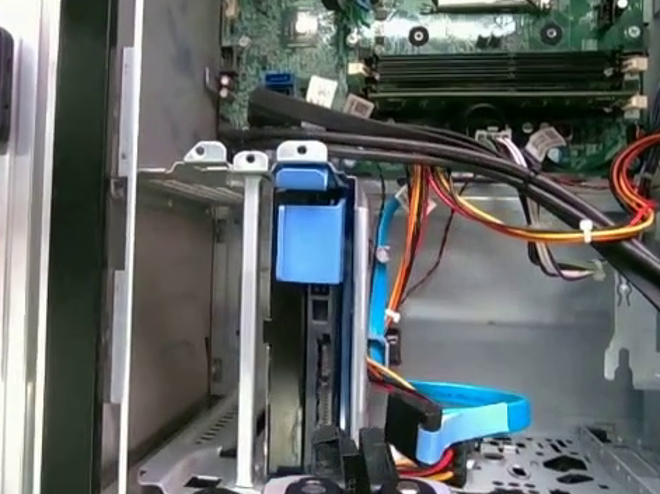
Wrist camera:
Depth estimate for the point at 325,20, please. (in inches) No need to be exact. 13 in
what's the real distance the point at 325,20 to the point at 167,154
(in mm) 136 mm
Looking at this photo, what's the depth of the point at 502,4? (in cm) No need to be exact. 31 cm
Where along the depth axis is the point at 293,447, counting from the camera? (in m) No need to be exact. 0.19 m
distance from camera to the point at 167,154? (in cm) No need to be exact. 27 cm
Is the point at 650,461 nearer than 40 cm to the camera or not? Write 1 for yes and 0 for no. 1
